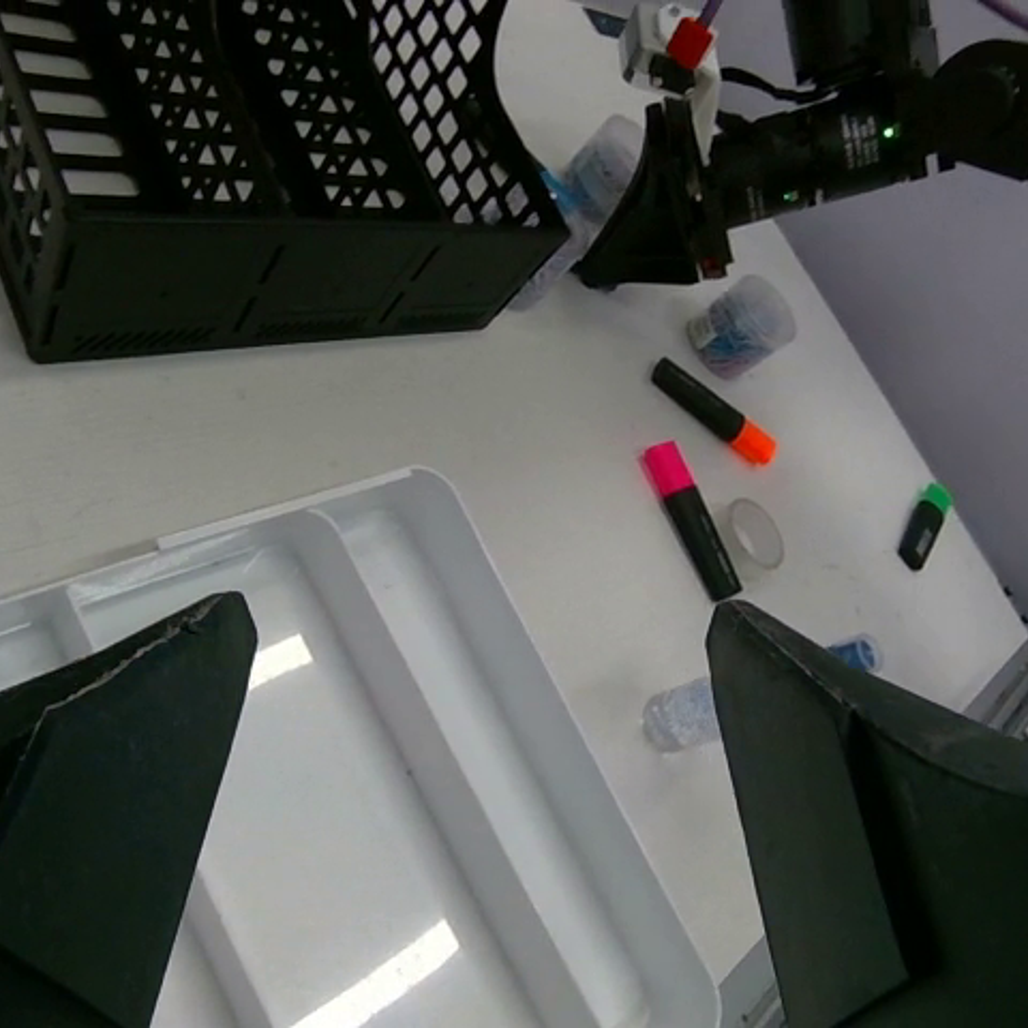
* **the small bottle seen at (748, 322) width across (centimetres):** 7.4
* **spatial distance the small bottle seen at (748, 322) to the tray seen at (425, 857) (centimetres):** 42.8
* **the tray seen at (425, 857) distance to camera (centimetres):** 34.4
